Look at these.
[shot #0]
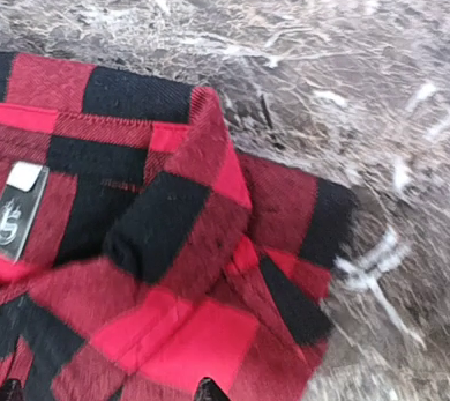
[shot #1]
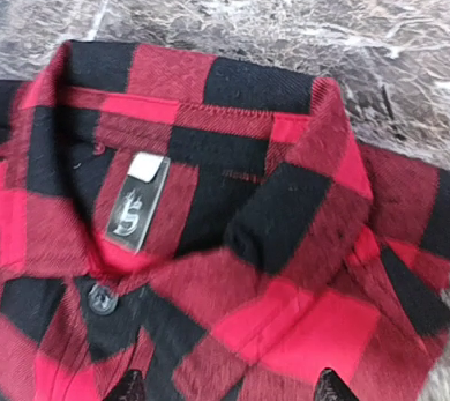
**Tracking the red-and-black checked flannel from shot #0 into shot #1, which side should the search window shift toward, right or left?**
right

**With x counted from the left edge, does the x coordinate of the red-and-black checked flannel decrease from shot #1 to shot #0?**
yes

